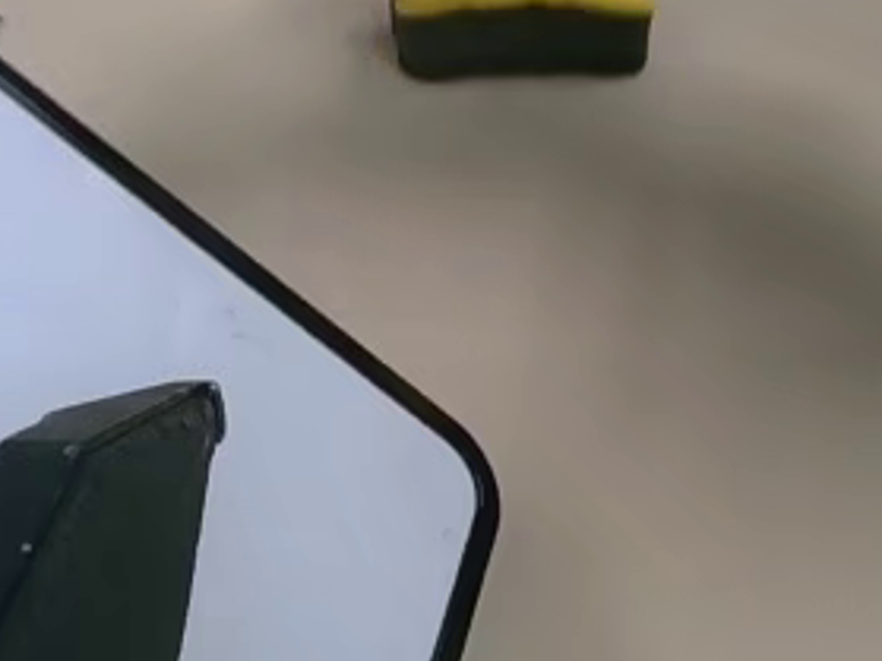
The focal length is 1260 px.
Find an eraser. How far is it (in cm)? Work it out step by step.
Location: (523, 17)
Edge pixels: (390, 17), (652, 17)
Size in pixels = 652 - 390 = 262 px
Real size ≈ 6.9 cm
Distance = focal length * real size / size in pixels = 1260 * 6.9 / 262 = 33.2 cm
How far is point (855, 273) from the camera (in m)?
0.278
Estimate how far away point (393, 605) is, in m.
0.194
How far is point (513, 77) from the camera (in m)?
0.337
